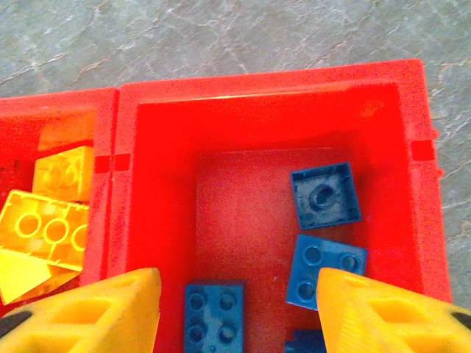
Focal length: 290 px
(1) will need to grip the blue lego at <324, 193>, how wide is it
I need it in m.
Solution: Approx. 0.031 m
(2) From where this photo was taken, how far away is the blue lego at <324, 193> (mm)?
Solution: Approx. 155 mm
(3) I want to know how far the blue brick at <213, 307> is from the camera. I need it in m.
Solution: Approx. 0.151 m
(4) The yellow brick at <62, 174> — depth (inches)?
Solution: Approx. 6.8 in
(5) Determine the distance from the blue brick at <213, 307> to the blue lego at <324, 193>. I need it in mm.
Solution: Approx. 85 mm
